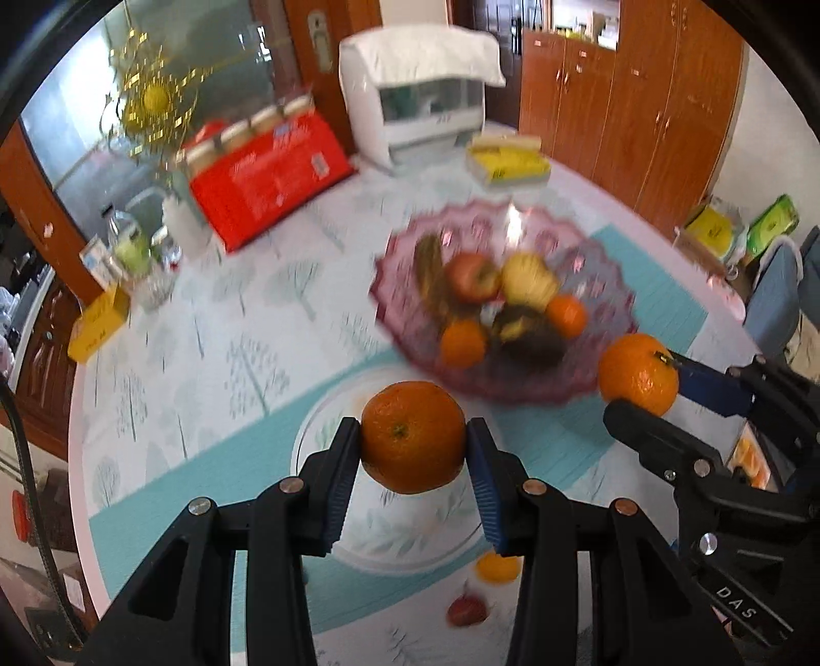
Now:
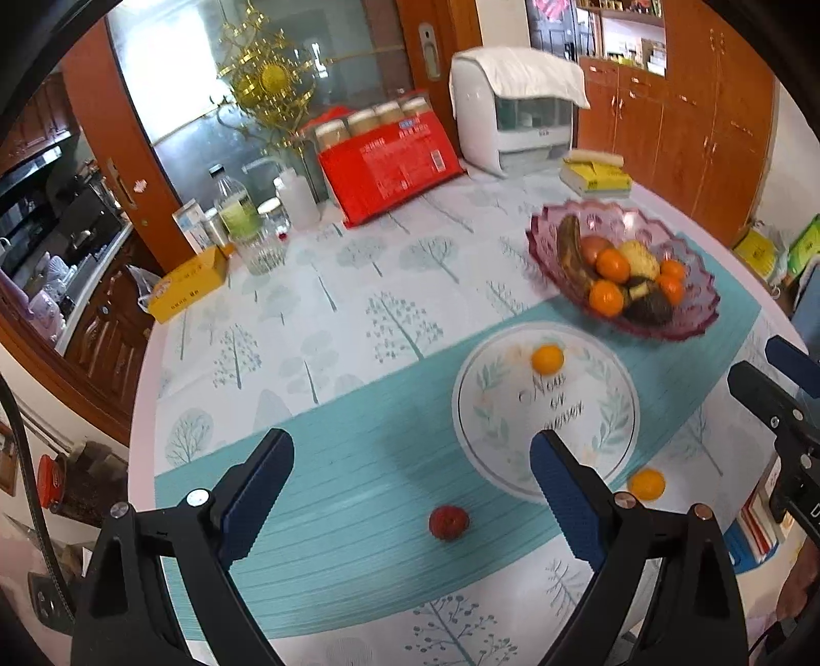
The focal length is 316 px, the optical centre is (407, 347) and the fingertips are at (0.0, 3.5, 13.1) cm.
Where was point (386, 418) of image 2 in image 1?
[234, 478]
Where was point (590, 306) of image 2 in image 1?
[439, 357]
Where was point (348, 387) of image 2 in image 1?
[208, 442]
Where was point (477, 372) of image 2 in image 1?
[316, 431]
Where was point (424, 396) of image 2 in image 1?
[266, 456]
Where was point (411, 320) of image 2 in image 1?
[263, 367]
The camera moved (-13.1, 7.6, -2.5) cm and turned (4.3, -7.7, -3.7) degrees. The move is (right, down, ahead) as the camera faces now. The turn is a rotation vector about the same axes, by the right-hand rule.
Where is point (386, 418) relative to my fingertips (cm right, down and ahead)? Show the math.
Same point in image 1: (234, 478)
Lens distortion: too large to triangulate
Depth ≈ 31.6 cm
Right of the camera ≈ -2.2 cm
Down from the camera ≈ 7.3 cm
From the fingertips = (right, down, depth) - fingertips = (-2.2, 7.3, 31.6) - (0.0, 3.5, 13.1) = (-2.2, 3.8, 18.5) cm
Between the fingers? no
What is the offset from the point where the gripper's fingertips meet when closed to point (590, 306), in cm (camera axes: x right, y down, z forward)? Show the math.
Same point in image 1: (439, 357)
Lens distortion: too large to triangulate
Depth ≈ 27.0 cm
Right of the camera ≈ 17.8 cm
Down from the camera ≈ -4.0 cm
From the fingertips = (right, down, depth) - fingertips = (17.8, -4.0, 27.0) - (0.0, 3.5, 13.1) = (17.8, -7.5, 13.9) cm
Between the fingers? no
